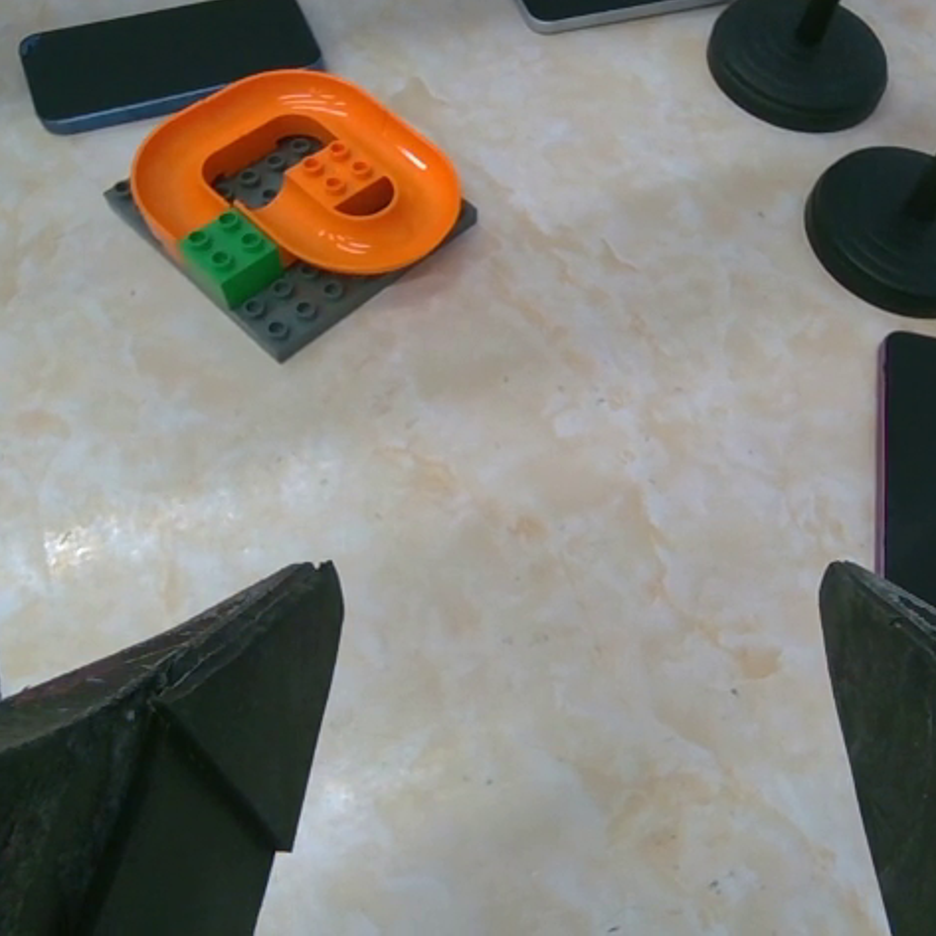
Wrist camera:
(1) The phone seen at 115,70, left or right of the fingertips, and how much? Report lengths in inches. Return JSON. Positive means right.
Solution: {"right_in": -9.8}
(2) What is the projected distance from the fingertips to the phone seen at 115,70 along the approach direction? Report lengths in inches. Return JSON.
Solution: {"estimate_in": 14.5}
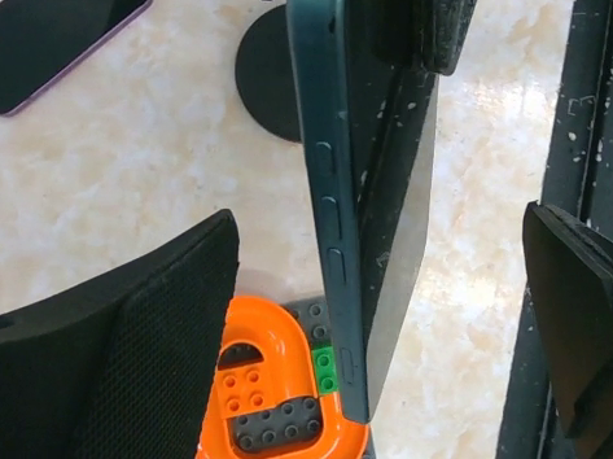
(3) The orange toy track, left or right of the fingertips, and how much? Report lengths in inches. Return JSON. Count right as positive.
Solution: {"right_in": -3.6}
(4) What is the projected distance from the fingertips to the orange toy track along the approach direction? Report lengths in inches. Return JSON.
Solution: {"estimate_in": 1.6}
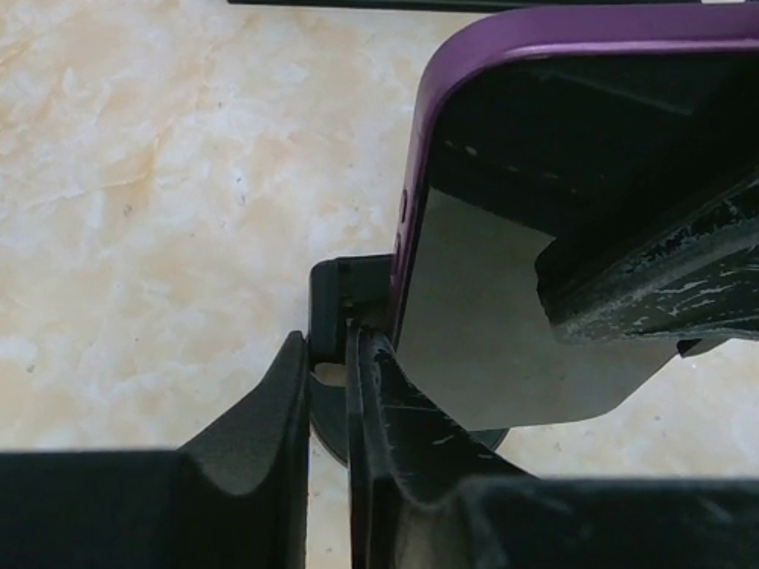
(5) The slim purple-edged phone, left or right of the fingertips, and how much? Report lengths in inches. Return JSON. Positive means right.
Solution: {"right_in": 1.1}
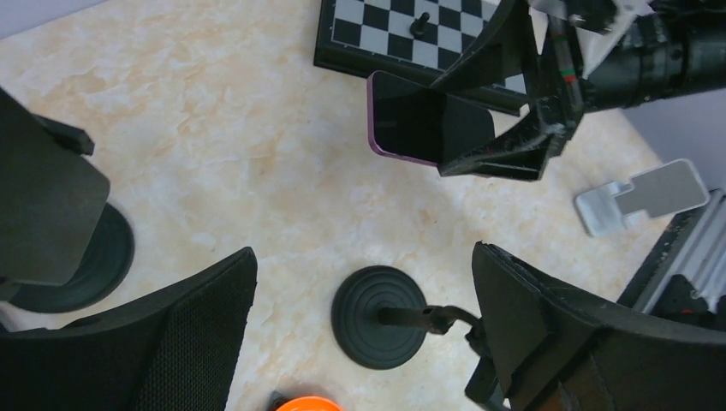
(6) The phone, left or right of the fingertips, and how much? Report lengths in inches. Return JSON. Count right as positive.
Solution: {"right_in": 1.9}
